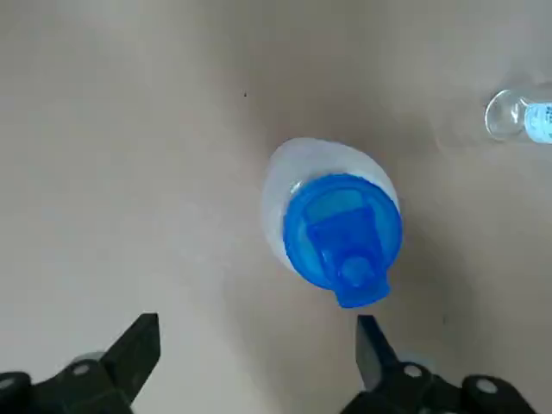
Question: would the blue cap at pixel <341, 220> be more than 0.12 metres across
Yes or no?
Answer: no

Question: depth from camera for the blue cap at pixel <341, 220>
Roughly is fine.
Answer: Estimated at 0.16 metres.

